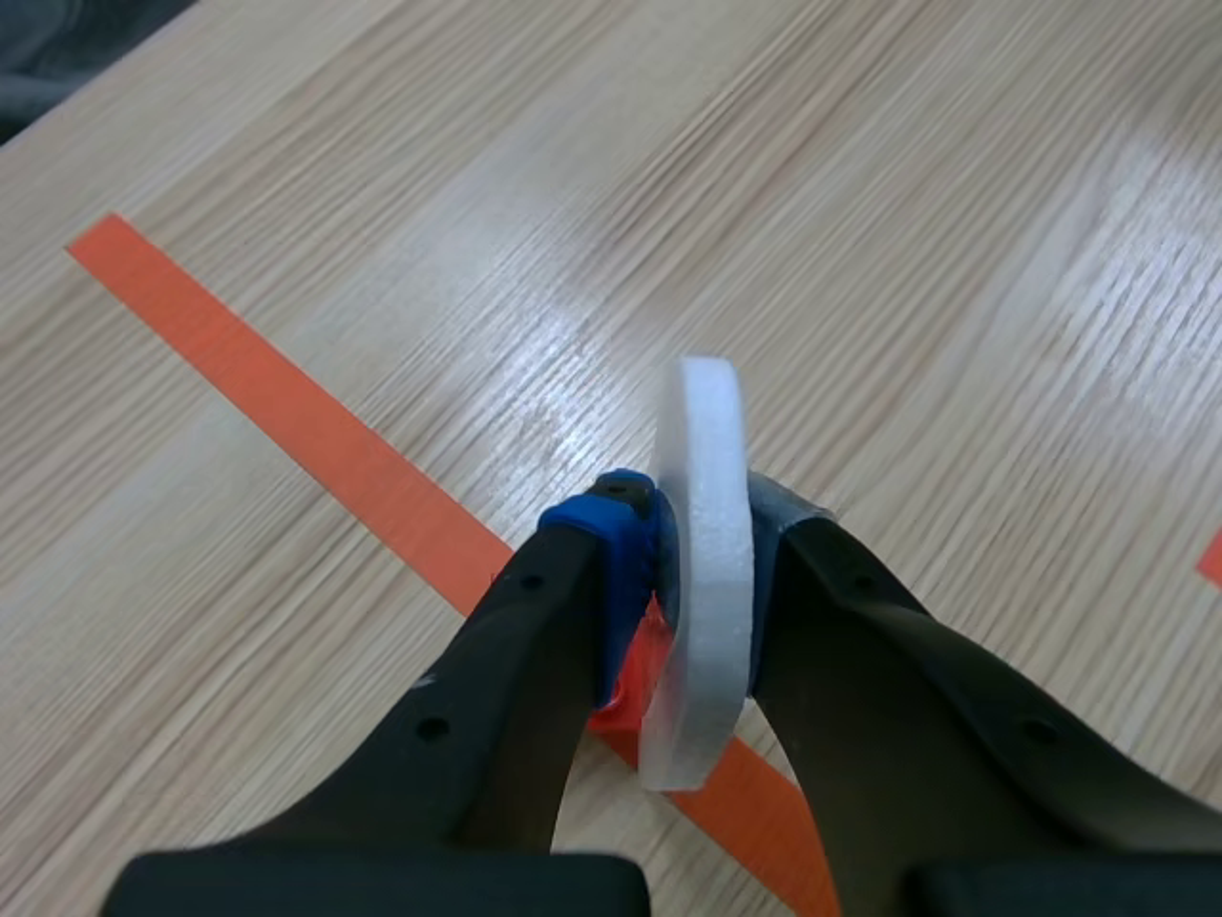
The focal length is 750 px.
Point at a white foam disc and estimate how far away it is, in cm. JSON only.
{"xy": [695, 447], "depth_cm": 10.2}
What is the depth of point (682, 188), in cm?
23.4
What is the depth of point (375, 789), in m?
0.062
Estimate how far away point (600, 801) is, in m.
0.169
